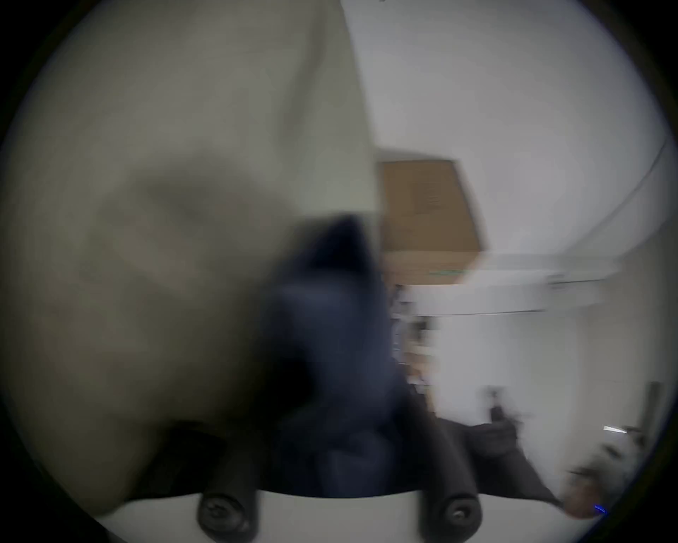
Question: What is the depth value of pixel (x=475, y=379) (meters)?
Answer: 2.520

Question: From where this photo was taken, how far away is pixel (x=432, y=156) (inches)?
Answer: 39.2

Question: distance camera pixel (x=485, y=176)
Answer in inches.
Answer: 40.7

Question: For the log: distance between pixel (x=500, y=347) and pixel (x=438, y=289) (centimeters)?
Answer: 157.6

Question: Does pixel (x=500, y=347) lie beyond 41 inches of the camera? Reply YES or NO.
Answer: YES

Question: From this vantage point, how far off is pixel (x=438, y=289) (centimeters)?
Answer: 310.0

